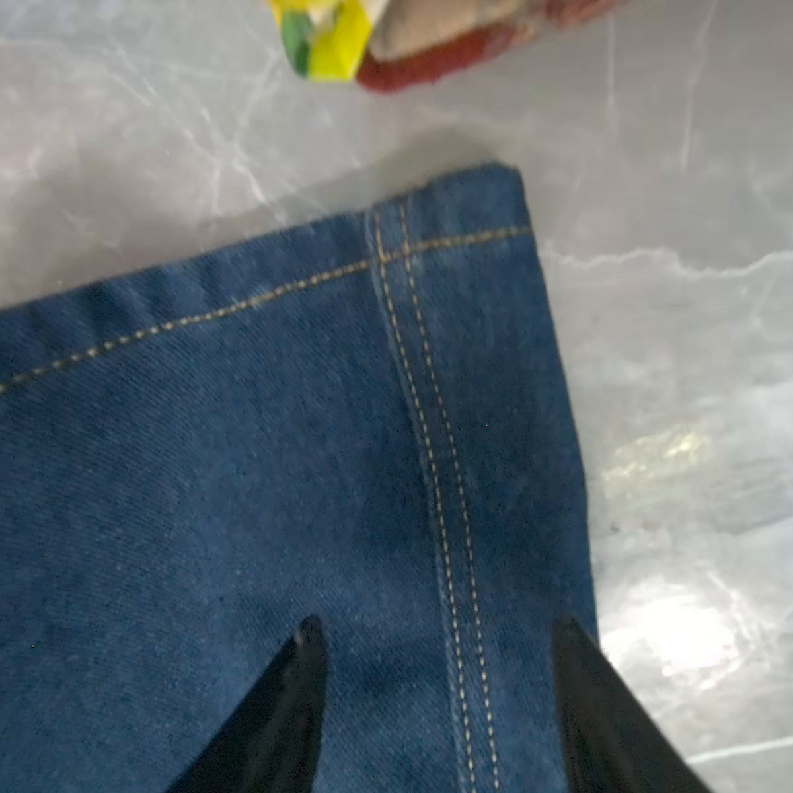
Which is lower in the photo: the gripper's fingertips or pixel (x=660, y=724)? pixel (x=660, y=724)
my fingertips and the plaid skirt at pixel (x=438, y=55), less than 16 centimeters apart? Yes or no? yes
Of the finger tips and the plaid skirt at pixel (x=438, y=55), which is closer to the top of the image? the plaid skirt at pixel (x=438, y=55)
